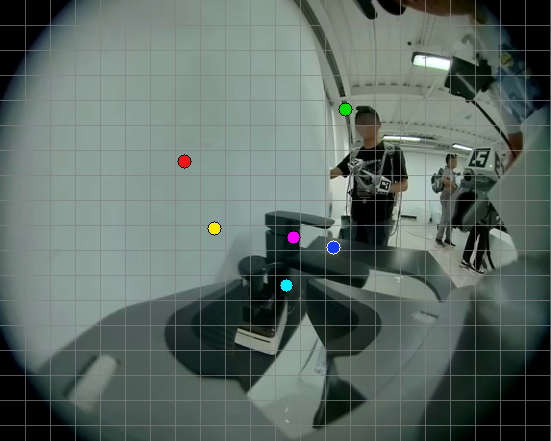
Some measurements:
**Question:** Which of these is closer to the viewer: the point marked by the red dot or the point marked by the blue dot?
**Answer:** The point marked by the red dot

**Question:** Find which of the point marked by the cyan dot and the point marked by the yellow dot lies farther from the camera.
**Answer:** The point marked by the cyan dot

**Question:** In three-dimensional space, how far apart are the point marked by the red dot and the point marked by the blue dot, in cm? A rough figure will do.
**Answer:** 50 cm

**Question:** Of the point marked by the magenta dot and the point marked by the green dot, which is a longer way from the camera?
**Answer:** The point marked by the green dot

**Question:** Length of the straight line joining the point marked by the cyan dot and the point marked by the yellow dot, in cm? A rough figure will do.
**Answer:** 13 cm

